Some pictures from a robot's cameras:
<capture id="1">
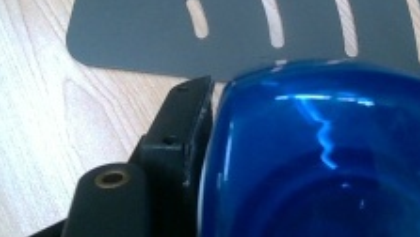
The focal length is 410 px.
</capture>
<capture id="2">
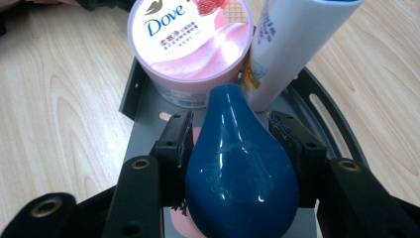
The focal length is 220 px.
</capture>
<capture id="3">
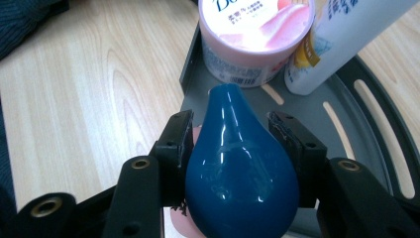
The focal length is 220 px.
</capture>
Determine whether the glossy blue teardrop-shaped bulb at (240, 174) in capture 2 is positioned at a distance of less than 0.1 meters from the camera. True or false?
true

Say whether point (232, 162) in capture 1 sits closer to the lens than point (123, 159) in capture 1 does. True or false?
true

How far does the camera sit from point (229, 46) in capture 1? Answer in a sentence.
The distance from the camera to point (229, 46) in capture 1 is 0.217 meters.

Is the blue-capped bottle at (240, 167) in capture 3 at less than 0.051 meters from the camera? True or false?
false

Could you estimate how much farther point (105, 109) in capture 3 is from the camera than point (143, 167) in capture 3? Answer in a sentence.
The camera's distance to point (105, 109) in capture 3 is greater than its distance to point (143, 167) in capture 3 by 0.159 meters.

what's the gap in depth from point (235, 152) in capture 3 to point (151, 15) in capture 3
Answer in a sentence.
From the viewpoint, point (151, 15) in capture 3 is farther than point (235, 152) in capture 3 by approximately 0.187 meters.

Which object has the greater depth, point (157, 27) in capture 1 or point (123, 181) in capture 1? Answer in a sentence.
Of point (157, 27) in capture 1 and point (123, 181) in capture 1, the more remote from the camera is point (157, 27) in capture 1.

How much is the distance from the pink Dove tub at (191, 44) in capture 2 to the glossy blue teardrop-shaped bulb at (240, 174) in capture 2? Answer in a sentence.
The distance from the pink Dove tub at (191, 44) in capture 2 to the glossy blue teardrop-shaped bulb at (240, 174) in capture 2 is 0.118 meters.

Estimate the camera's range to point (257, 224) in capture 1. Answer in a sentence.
In camera coordinates, point (257, 224) in capture 1 has a depth of 0.065 meters.

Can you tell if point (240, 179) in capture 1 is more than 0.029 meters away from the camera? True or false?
true

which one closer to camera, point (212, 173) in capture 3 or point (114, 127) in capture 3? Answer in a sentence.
Depth-wise, of point (212, 173) in capture 3 and point (114, 127) in capture 3, the nearer is point (212, 173) in capture 3.

